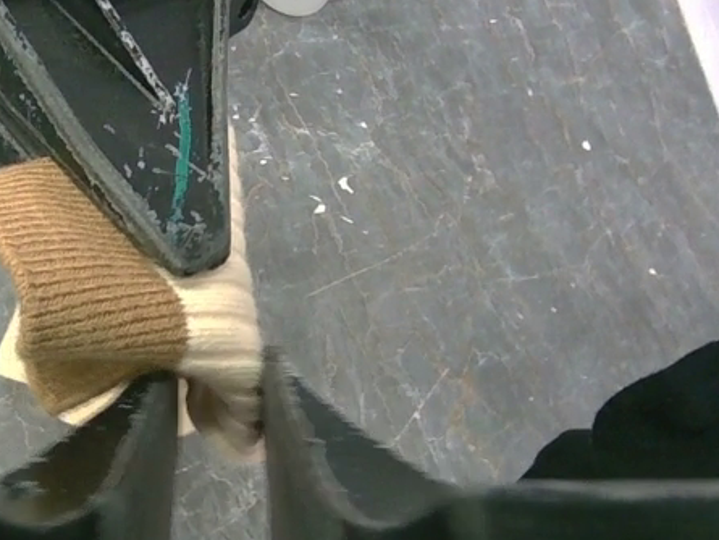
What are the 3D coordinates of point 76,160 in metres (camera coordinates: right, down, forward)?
(-0.049, -0.019, 0.115)

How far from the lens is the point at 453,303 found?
430 mm

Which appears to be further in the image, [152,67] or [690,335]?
[690,335]

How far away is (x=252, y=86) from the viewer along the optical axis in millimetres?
414

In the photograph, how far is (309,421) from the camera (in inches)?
3.93

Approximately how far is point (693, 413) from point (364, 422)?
20.3cm

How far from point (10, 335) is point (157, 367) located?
227 mm

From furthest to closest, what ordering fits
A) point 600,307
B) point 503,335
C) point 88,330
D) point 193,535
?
point 600,307
point 503,335
point 193,535
point 88,330

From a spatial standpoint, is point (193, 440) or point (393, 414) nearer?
point (193, 440)

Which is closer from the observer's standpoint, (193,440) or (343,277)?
(193,440)

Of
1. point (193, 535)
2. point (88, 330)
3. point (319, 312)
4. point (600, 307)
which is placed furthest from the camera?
point (600, 307)

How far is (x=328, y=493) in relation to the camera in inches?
2.85

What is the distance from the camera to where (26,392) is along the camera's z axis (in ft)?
0.977

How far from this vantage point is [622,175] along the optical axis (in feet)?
1.769

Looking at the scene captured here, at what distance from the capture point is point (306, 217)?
0.401 meters

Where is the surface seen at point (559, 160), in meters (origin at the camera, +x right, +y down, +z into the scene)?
(0.134, -0.075, 0.514)

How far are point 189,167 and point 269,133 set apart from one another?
0.291 metres

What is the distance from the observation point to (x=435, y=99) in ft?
1.574

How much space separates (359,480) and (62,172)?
0.080m

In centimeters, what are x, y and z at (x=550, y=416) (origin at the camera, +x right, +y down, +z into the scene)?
(10.9, 8.6, 43.6)

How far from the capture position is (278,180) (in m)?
0.400

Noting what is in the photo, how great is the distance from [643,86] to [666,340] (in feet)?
0.673

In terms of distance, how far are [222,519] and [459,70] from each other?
1.103 ft
